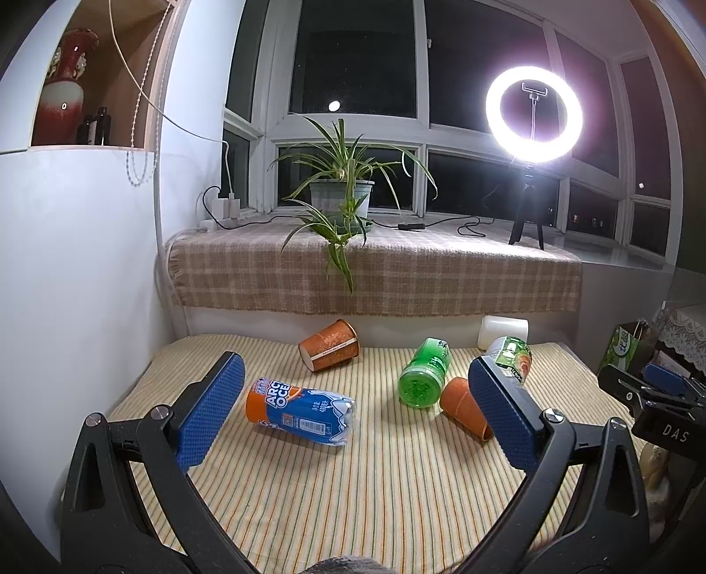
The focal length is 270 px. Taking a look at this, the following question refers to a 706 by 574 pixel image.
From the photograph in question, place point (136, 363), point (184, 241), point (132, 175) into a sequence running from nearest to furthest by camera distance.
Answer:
point (132, 175) < point (136, 363) < point (184, 241)

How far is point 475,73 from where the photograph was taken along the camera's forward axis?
3.152 ft

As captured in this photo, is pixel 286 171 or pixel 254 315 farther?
pixel 286 171

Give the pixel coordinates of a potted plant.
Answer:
(342, 194)

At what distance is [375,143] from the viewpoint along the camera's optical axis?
3.572 feet

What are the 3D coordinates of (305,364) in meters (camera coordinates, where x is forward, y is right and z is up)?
(0.446, -0.081, -0.144)

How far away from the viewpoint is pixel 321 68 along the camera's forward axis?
97.9cm

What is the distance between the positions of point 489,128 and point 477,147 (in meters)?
0.14

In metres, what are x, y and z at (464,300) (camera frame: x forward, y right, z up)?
(0.500, 0.219, -0.040)

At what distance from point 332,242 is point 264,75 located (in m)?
1.07

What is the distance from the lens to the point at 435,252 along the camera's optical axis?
1.544ft

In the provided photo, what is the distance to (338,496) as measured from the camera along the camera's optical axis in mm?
215

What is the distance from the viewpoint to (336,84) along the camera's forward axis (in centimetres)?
101.2

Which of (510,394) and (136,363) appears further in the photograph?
(136,363)

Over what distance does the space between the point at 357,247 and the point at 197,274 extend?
318 millimetres

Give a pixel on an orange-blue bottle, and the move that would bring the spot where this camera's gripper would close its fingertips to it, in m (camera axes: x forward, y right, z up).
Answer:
[302,411], offset (0.141, -0.055, -0.109)

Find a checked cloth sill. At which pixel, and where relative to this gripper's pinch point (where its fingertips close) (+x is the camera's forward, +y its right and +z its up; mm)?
(375, 270), offset (348, 40, 53)

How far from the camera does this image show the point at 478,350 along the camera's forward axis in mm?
502

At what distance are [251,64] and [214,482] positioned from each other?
1.39 meters

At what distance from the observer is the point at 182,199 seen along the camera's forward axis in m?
0.52
